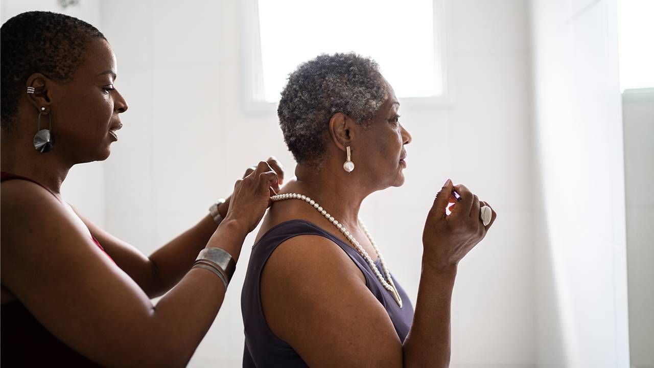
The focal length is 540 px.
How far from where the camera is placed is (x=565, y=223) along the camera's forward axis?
2.22 meters

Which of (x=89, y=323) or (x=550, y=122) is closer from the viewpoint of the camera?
(x=89, y=323)

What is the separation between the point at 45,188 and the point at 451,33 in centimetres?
226

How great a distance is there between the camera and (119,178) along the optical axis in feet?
9.78

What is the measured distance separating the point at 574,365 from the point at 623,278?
828mm

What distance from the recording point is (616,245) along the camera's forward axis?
158cm

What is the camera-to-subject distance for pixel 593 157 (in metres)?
1.79

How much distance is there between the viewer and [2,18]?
2049 millimetres

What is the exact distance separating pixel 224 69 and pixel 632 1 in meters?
2.06

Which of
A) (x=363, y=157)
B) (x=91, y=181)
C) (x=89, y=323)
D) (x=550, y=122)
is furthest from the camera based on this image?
(x=91, y=181)

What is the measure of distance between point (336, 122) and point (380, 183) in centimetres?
22

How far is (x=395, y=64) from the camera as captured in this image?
9.44 feet

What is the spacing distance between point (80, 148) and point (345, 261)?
59cm

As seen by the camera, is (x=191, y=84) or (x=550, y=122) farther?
(x=191, y=84)

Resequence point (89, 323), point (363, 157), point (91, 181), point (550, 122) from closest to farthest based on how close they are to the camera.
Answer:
1. point (89, 323)
2. point (363, 157)
3. point (550, 122)
4. point (91, 181)

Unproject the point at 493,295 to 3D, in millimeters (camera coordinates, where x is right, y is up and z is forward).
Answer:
(857, -571, 2775)

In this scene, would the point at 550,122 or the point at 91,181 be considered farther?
the point at 91,181

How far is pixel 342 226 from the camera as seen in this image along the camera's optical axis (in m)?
1.36

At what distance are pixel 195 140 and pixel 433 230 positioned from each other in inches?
79.0

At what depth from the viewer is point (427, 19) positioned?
9.30 ft

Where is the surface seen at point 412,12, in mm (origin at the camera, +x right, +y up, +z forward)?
(447, 900, 2836)

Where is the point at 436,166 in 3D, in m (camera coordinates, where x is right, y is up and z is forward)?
(0.57, 0.09, 2.79)

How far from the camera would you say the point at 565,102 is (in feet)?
7.09
